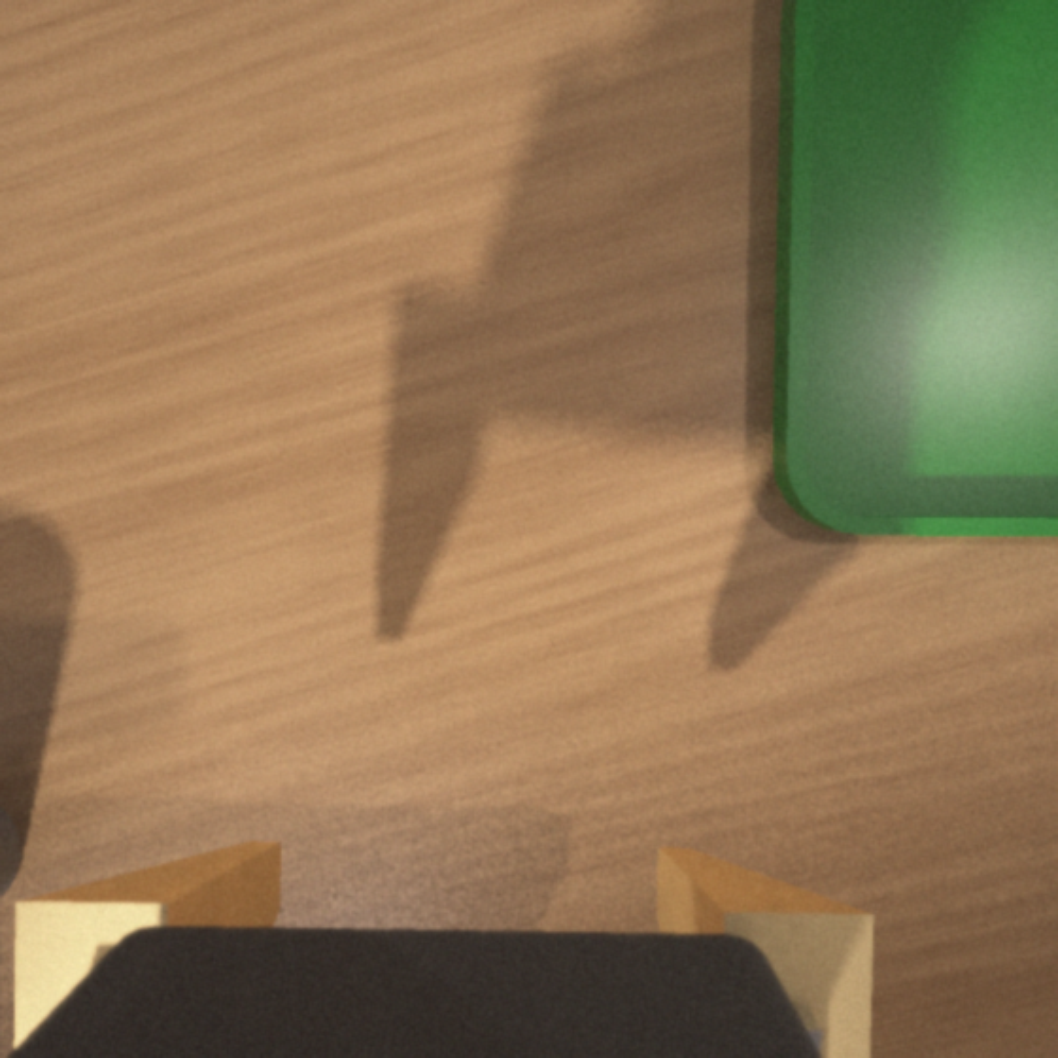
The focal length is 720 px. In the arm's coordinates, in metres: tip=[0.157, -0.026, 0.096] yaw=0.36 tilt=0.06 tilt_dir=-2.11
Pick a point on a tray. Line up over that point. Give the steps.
Tray: pixel (919, 267)
Where the gripper would land: (488, 796)
Gap right in the picture ≈ 0.107 m
Gap up in the picture ≈ 0.143 m
Picture right, in the arm's axes = (cos(yaw), sin(yaw)) = (cos(0.36), sin(0.36)) = (0.936, 0.352)
Picture up, in the arm's axes = (-sin(yaw), cos(yaw)) = (-0.352, 0.936)
Move = gap right × picture right + gap up × picture up = 0.107 × (0.936, 0.352) + 0.143 × (-0.352, 0.936) = (0.050, 0.172) m
Target = tip + move = (0.157, -0.026) + (0.050, 0.172) = (0.207, 0.146) m
Distance to move = √(0.050² + 0.172²) = 0.179 m
Lined up before moving (within 0.02 m)? 0.179 ≥ 0.02, so no
